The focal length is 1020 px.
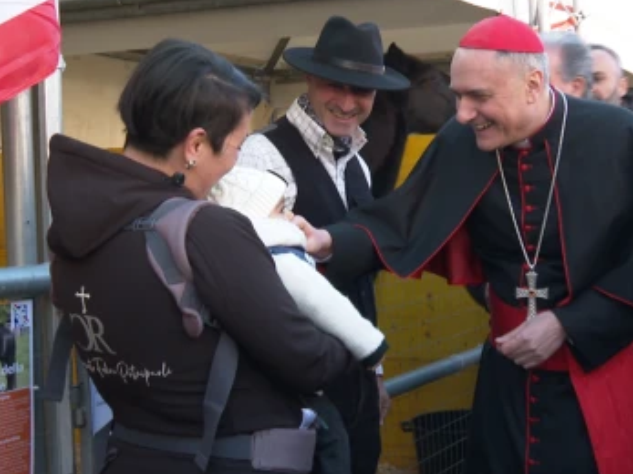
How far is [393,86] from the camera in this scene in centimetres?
312

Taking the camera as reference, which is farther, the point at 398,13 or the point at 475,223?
the point at 398,13

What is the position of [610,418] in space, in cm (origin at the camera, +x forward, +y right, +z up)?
(281, 82, -51)

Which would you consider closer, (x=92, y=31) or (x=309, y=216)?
(x=309, y=216)

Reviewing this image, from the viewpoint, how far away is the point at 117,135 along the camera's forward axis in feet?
26.6

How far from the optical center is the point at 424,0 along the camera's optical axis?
503 centimetres

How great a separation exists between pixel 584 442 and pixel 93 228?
159 centimetres

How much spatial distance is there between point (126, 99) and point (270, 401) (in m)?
0.64

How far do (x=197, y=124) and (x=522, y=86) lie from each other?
1174mm

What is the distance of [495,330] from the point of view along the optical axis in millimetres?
3025

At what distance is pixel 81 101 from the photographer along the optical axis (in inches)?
299

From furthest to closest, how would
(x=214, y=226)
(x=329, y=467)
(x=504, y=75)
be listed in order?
(x=504, y=75) > (x=329, y=467) > (x=214, y=226)

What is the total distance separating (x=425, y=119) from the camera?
174 inches

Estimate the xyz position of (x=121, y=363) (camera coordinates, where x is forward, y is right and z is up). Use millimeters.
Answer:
(1908, -358, -233)

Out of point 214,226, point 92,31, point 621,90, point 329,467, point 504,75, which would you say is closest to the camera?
point 214,226

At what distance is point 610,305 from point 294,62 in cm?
115

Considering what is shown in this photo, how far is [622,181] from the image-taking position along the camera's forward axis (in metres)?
2.84

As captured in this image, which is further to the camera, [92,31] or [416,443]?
[92,31]

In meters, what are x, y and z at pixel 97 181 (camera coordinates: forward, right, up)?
(1.89, -0.40, 0.10)

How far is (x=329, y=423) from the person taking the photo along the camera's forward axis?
229 centimetres

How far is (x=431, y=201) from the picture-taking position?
3040 mm

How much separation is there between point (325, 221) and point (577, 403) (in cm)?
88

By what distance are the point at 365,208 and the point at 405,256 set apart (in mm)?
192
